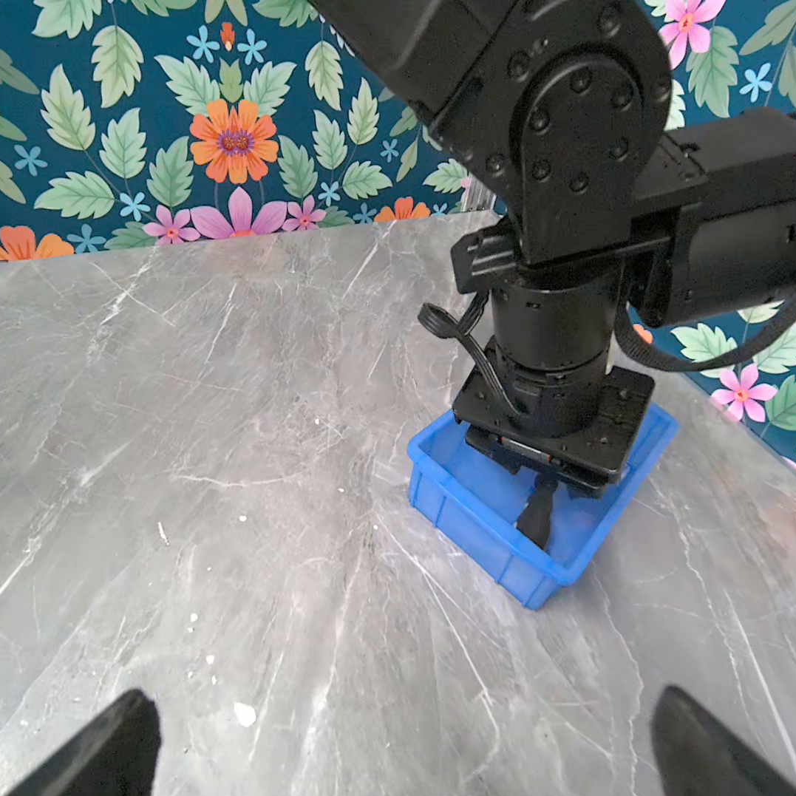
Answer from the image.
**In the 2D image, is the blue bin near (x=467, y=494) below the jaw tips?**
no

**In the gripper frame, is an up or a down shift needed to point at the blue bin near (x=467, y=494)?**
down

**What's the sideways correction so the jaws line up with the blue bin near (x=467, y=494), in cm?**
5.2 to the right

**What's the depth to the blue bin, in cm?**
33.0

